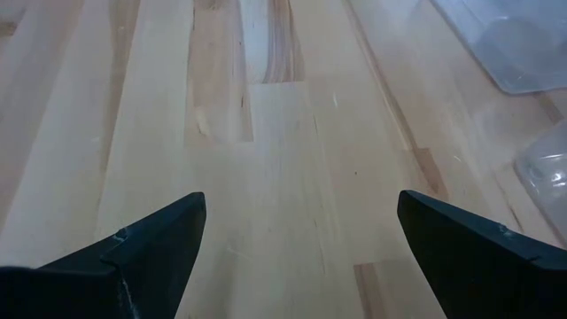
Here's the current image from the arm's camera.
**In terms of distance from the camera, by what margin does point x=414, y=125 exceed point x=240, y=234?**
Relative to the camera, point x=414, y=125 is deeper than point x=240, y=234 by 4.1cm.

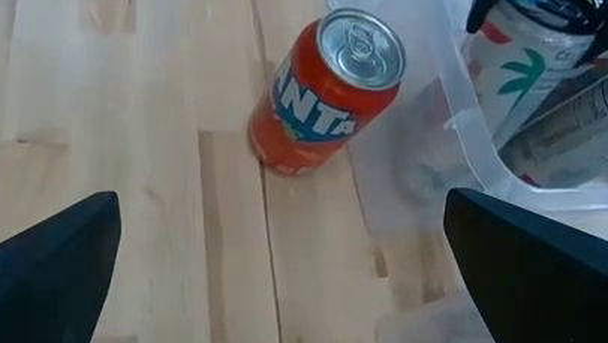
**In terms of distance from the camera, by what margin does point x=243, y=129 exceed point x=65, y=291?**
Relative to the camera, point x=243, y=129 is deeper than point x=65, y=291 by 28.2cm.

